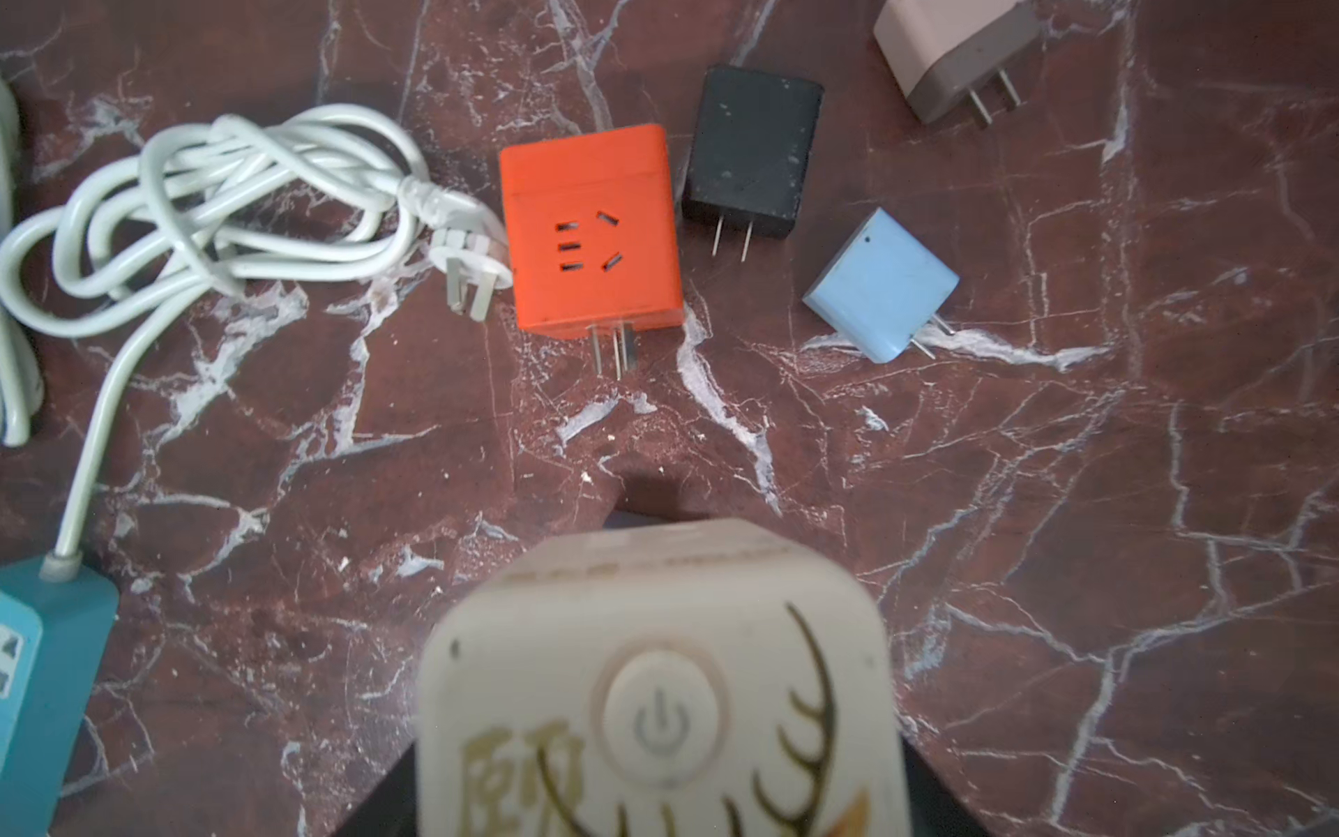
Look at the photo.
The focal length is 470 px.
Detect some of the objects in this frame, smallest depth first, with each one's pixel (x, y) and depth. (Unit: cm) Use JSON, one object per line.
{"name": "orange plug adapter", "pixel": [590, 218], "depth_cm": 16.2}
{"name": "pink charger", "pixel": [939, 53], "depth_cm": 18.0}
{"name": "blue charger", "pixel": [883, 285], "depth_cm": 18.7}
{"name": "black charger", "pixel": [752, 146], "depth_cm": 18.7}
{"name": "white power cable", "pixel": [150, 233], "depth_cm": 24.1}

